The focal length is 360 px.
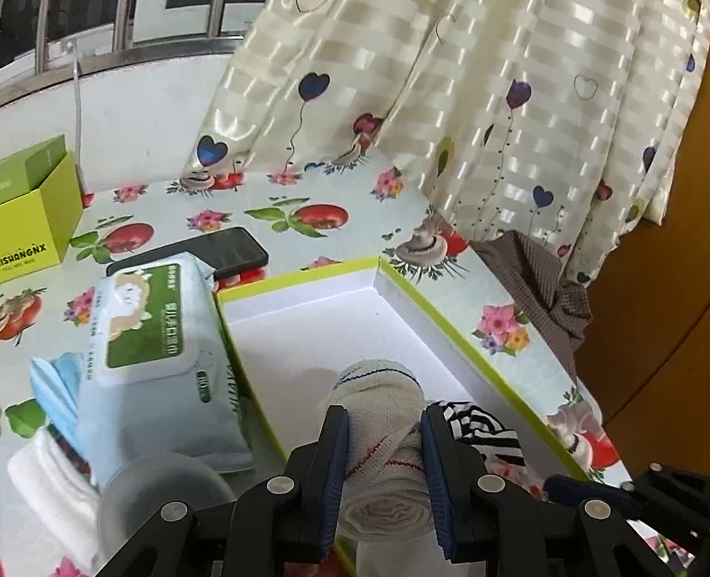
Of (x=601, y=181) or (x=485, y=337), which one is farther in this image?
(x=601, y=181)

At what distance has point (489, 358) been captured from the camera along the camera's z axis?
29.0cm

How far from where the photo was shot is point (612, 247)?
0.693 metres

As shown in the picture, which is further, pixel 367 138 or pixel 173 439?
pixel 367 138

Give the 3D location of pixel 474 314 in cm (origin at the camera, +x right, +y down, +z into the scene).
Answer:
(11.3, 2.3, 32.3)

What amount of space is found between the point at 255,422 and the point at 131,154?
45.4 cm

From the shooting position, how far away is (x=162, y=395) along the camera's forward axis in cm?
15.5

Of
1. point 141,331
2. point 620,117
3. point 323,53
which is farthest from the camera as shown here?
point 620,117

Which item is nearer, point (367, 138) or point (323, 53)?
point (323, 53)

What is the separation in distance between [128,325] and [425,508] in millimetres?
182

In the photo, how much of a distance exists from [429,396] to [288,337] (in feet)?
0.386

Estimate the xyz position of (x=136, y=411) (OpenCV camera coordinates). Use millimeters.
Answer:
(-112, 58, 147)

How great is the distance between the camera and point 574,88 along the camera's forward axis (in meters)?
0.497

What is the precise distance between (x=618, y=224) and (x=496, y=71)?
19.11 inches

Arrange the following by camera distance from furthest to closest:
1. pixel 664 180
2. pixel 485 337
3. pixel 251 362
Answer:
pixel 664 180, pixel 485 337, pixel 251 362

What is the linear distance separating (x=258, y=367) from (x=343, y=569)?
0.150 metres

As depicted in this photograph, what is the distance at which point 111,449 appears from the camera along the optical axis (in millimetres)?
137

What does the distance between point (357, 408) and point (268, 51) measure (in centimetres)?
47.2

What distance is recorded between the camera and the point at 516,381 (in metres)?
0.271

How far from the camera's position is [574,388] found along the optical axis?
0.248 meters

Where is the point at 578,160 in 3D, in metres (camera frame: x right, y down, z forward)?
(0.443, -0.275, 0.584)

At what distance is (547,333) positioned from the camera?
0.527 m

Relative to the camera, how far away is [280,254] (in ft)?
1.207
